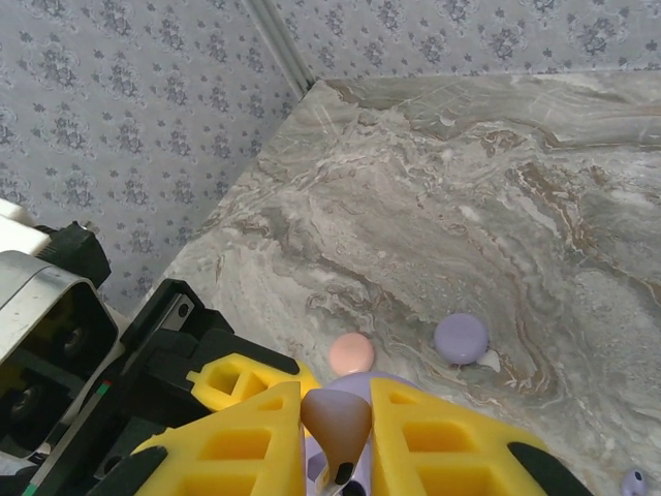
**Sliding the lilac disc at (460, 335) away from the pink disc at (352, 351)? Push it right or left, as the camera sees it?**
Right.

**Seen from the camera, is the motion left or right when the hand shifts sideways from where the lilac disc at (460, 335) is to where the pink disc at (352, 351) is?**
Left.

